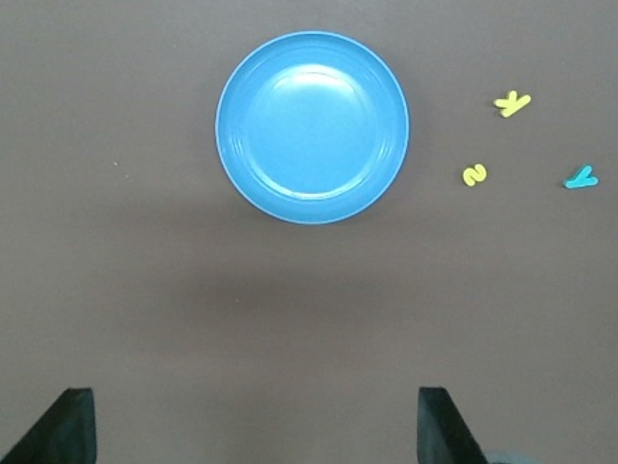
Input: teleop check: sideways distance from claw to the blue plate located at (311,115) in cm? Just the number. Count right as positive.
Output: +2.9
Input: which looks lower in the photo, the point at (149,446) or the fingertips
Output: the point at (149,446)
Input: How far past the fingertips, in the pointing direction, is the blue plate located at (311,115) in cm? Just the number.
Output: 42.2
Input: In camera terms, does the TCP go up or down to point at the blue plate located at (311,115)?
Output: up
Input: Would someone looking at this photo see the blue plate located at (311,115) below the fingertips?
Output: no
